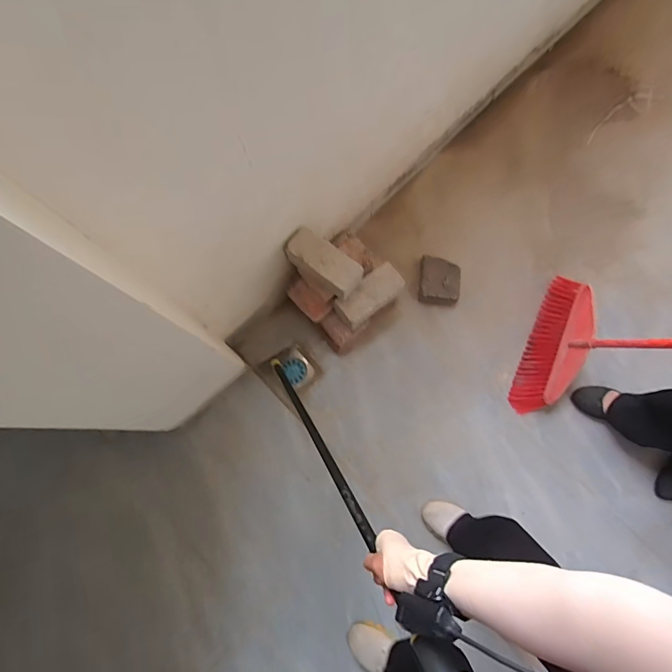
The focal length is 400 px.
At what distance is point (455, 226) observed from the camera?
47.01 inches

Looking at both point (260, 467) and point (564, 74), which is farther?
point (564, 74)

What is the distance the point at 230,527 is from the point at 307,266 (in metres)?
0.690

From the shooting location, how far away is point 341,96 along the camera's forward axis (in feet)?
2.514

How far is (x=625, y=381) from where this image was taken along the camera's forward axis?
1090mm

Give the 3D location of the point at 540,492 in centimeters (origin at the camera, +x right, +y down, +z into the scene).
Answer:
(53.9, 41.2, 106.1)

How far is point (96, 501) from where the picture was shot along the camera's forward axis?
3.503ft

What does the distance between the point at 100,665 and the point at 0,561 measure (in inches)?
15.79

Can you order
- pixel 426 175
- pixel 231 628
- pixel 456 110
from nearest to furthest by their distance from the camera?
pixel 231 628, pixel 456 110, pixel 426 175

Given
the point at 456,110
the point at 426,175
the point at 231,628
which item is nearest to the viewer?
the point at 231,628

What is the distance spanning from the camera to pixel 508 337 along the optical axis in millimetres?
1143

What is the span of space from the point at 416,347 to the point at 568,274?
48.3 centimetres

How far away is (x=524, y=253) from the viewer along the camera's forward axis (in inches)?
46.12

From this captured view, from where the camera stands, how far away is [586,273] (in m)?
1.140

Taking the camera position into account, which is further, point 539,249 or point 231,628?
point 539,249

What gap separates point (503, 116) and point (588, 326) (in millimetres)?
701

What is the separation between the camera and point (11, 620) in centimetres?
104.4

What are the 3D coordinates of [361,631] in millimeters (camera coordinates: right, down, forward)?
(60, 701, 951)

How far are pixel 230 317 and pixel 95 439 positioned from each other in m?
0.504

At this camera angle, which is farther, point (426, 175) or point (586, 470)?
point (426, 175)

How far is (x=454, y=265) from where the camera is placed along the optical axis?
3.794 ft

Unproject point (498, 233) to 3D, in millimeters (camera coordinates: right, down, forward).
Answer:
(474, -298, 1178)

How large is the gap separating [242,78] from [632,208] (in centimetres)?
113.7
